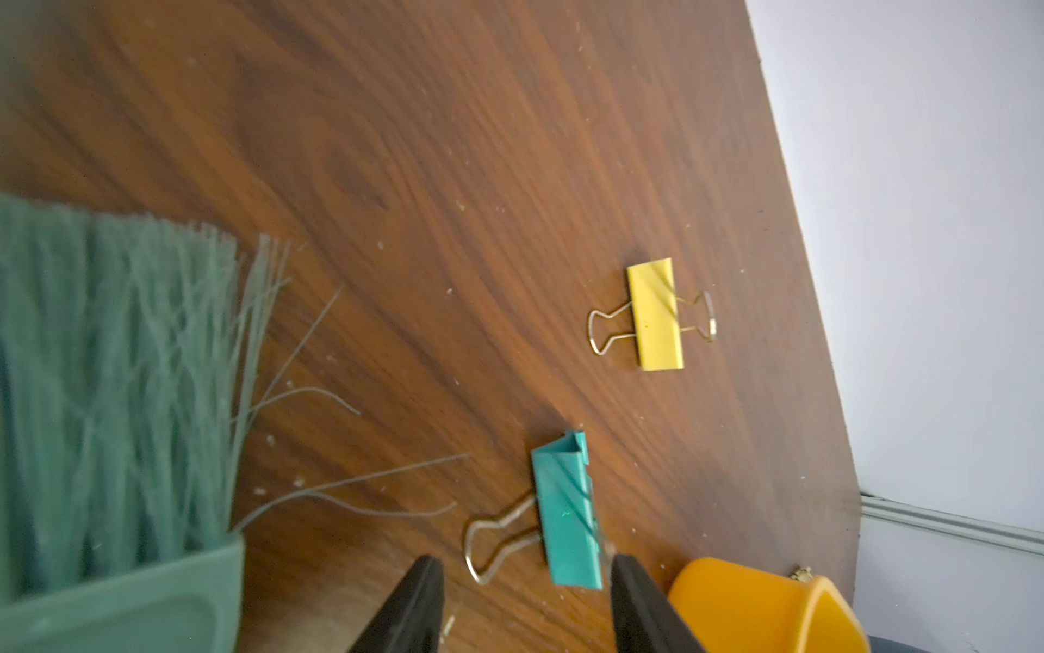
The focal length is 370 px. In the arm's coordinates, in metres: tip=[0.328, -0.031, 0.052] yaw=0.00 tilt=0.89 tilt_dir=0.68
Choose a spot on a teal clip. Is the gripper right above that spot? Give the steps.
Teal clip: at (565, 509)
Where the gripper would land: (447, 518)
Gap right in the image ≈ 0.043 m
Gap up in the image ≈ -0.004 m
Image right, in the arm's axes = (cos(yaw), sin(yaw)) = (cos(0.00), sin(0.00)) = (1.000, 0.000)
Image up, in the arm's axes = (-sin(yaw), cos(yaw)) = (0.000, 1.000)
Move = gap right × image right + gap up × image up = 0.043 × (1.000, 0.000) + (-0.004) × (0.000, 1.000) = (0.043, -0.004) m
Goal = tip + move = (0.328, -0.031) + (0.043, -0.004) = (0.371, -0.035) m
Length of the move = √(0.043² + (-0.004)²) = 0.043 m
Lined up (within 0.02 m)? 0.043 ≥ 0.02, so no
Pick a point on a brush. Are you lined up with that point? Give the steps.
Brush: at (113, 368)
Where the gripper would land: (447, 518)
Gap right in the image ≈ -0.076 m
Gap up in the image ≈ 0.047 m
Image right, in the arm's axes = (cos(yaw), sin(yaw)) = (cos(0.00), sin(0.00)) = (1.000, 0.000)
Image up, in the arm's axes = (-sin(yaw), cos(yaw)) = (0.000, 1.000)
Move = gap right × image right + gap up × image up = -0.076 × (1.000, 0.000) + 0.047 × (0.000, 1.000) = (-0.076, 0.047) m
Goal = tip + move = (0.328, -0.031) + (-0.076, 0.047) = (0.252, 0.016) m
Length of the move = √((-0.076)² + 0.047²) = 0.089 m
Lined up (within 0.02 m)? 0.089 ≥ 0.02, so no
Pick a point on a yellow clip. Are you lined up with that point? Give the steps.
Yellow clip: at (656, 314)
Where the gripper would land: (447, 518)
Gap right in the image ≈ 0.108 m
Gap up in the image ≈ 0.071 m
Image right, in the arm's axes = (cos(yaw), sin(yaw)) = (cos(0.00), sin(0.00)) = (1.000, 0.000)
Image up, in the arm's axes = (-sin(yaw), cos(yaw)) = (0.000, 1.000)
Move = gap right × image right + gap up × image up = 0.108 × (1.000, 0.000) + 0.071 × (0.000, 1.000) = (0.108, 0.071) m
Goal = tip + move = (0.328, -0.031) + (0.108, 0.071) = (0.436, 0.040) m
Length of the move = √(0.108² + 0.071²) = 0.129 m
Lined up (within 0.02 m)? 0.129 ≥ 0.02, so no
